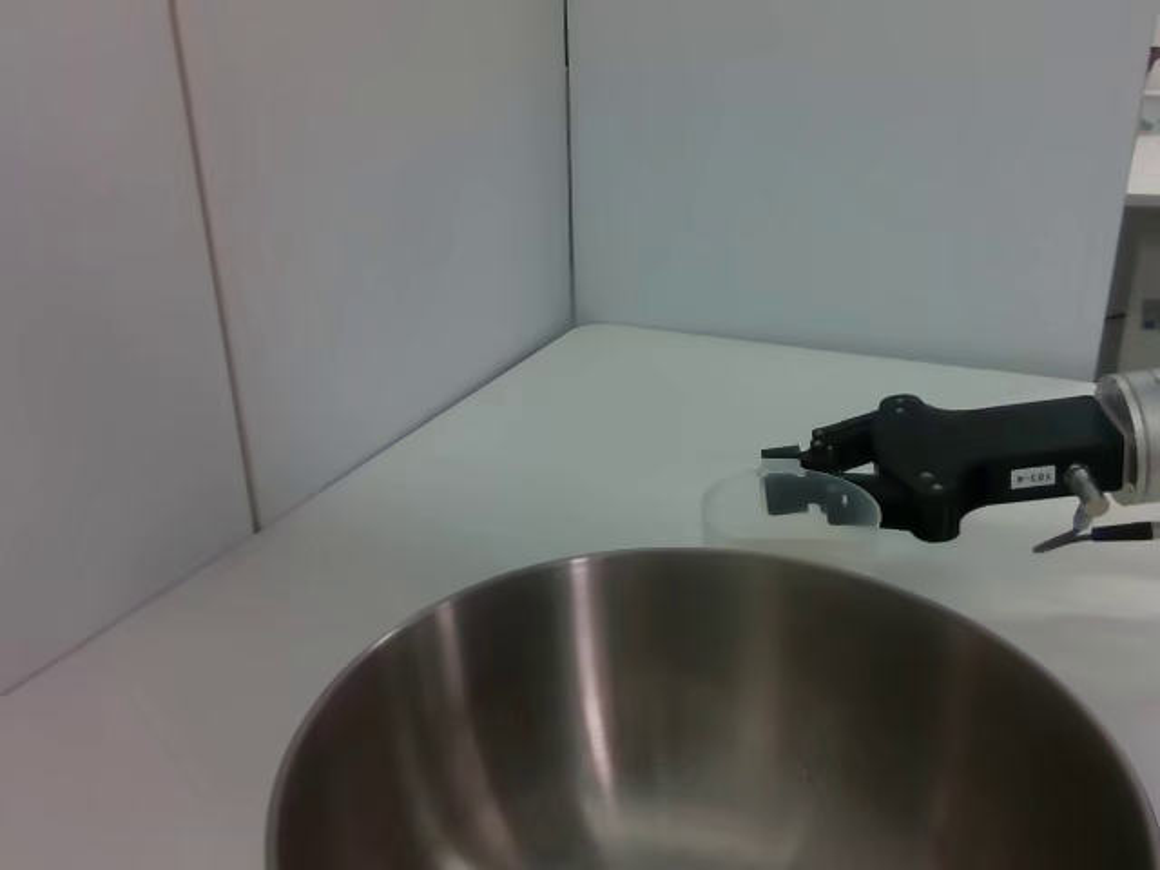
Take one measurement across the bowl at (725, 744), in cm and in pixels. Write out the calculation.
True size ≈ 21.4 cm
Edge pixels: (312, 709), (1082, 709)
Apparent size = 1082 − 312 = 770 px
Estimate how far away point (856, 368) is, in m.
0.800
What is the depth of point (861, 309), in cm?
81.9
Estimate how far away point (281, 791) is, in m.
0.282
